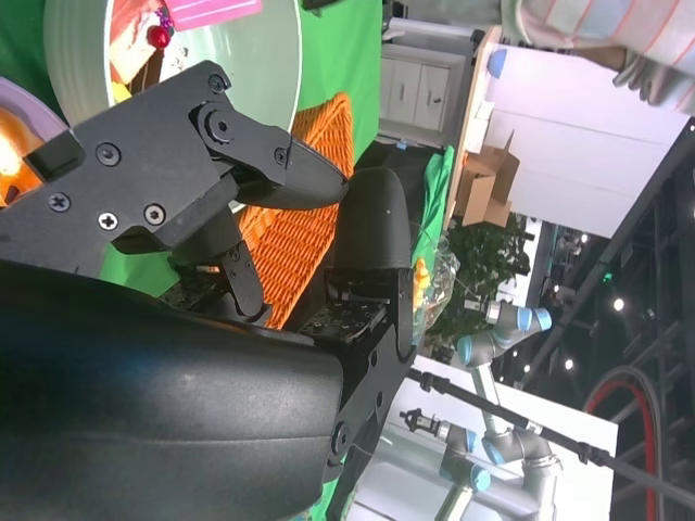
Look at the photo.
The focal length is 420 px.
The camera is separated from the surface at column 558, row 78 by 2.1 m.
The surface at column 653, row 410 is farther from the camera than the surface at column 54, row 480 by 3.8 m.
Ranking the surface at column 651, row 163 and the surface at column 211, row 206 by depth, the farther comes out as the surface at column 651, row 163.
Between the surface at column 487, row 206 and the surface at column 141, row 166, the one that comes first in depth is the surface at column 141, row 166.
The estimated distance from the surface at column 487, row 206 to the surface at column 558, row 78 is 0.8 m.
